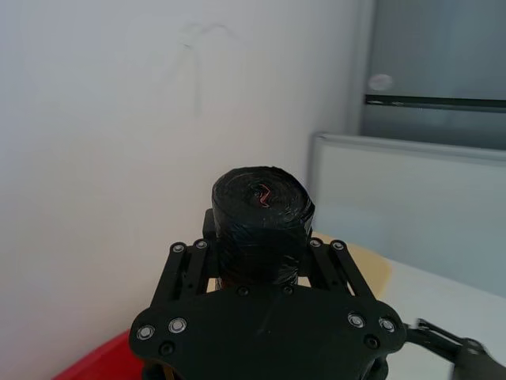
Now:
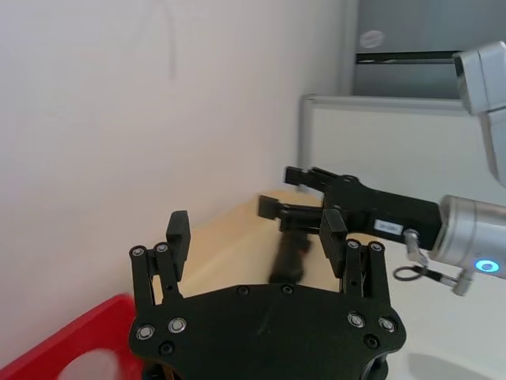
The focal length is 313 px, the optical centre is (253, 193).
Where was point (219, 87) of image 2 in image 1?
[237, 125]
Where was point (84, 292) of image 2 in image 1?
[98, 321]
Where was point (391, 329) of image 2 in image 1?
on the gripper
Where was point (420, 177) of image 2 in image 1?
[425, 218]
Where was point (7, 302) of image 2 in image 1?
[27, 330]
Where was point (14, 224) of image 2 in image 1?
[42, 253]
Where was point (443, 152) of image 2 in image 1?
[448, 195]
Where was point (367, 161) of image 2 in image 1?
[373, 199]
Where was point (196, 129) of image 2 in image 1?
[214, 164]
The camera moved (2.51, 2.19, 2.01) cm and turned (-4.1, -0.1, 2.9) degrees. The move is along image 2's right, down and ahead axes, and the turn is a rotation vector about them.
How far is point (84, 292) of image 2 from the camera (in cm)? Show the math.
In image 1: (98, 321)
Lens distortion: small
With the camera's turn undone = (98, 321) rotated by (4.1, 0.1, -2.9) degrees = (109, 303)
Disparity in x = 109 - 84 = 25 px
Pixels from centre = 109 - 253 = -144 px
Depth = (focal length · move right - pixels from centre · move ahead) / disparity = (313 · 2.51 - (-144) · 2.01) / 25 = (785.63 - (-289.44)) / 25 = 1075.07 / 25 = 43.0 cm
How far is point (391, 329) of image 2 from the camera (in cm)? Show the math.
In image 1: it moves with the camera, so can't triangulate
Depth ≈ 10.1 cm
